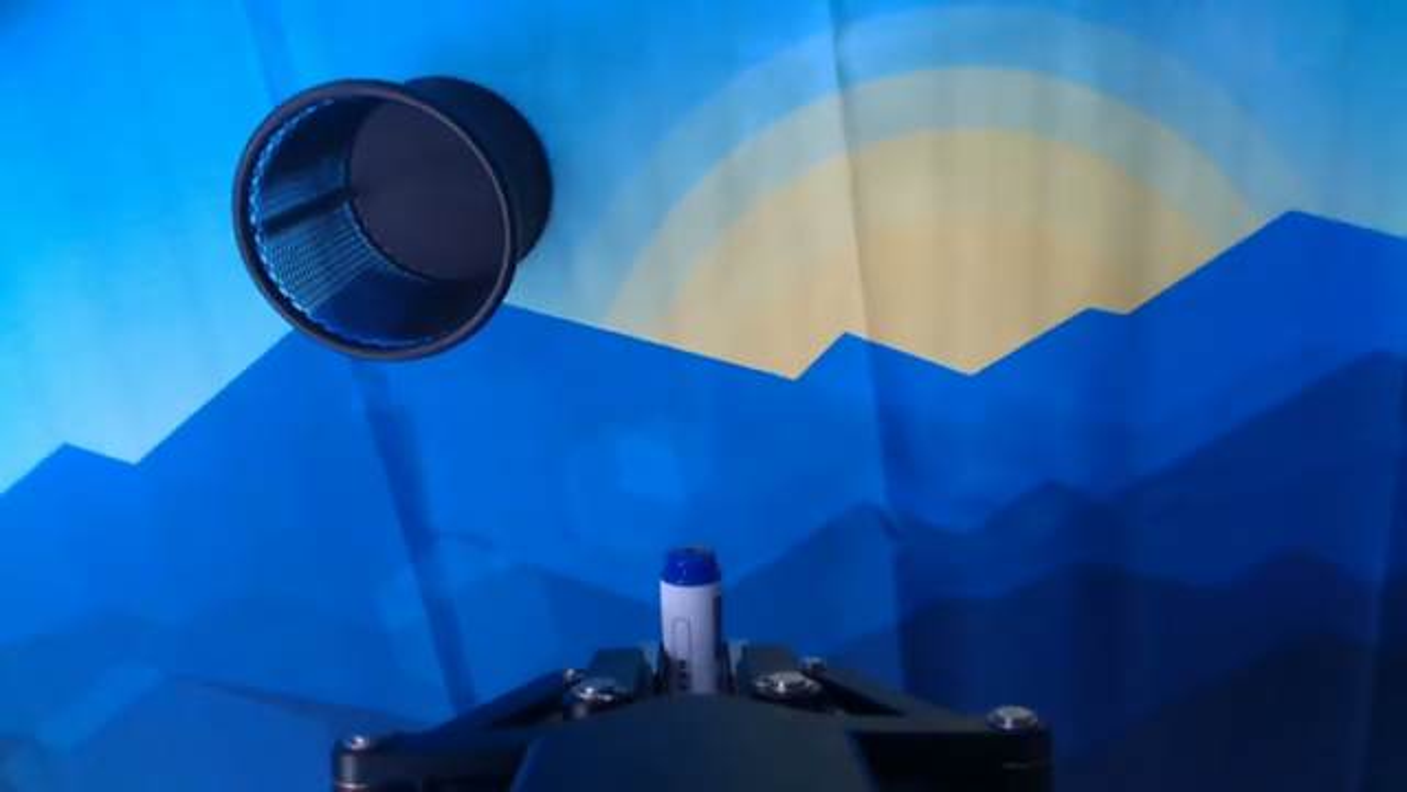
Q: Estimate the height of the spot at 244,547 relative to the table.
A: 0 centimeters.
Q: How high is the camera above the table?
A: 41 centimeters.
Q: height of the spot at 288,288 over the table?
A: 9 centimeters.
